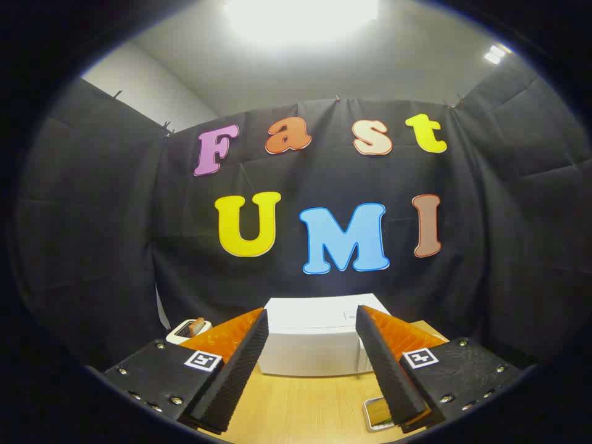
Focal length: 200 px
Judging by eye, pixel [343, 333] is 0.43 m from the camera.
Pixel [333, 364] appears at a camera distance of 0.43 m.
Pixel [180, 327] sits deeper in the scene than the white microwave at [312, 336], by 0.13 m.
Going straight from pixel [480, 193] to the white microwave at [312, 336] covers 1.05 m.
Pixel [343, 128] and pixel [343, 333] are 0.96 m apart.
Along the camera's viewing axis, pixel [246, 169] is 0.91 m out.
The distance from the camera to pixel [242, 268] is 0.84 m.
In this image, the depth of pixel [480, 193] is roughly 0.68 m.
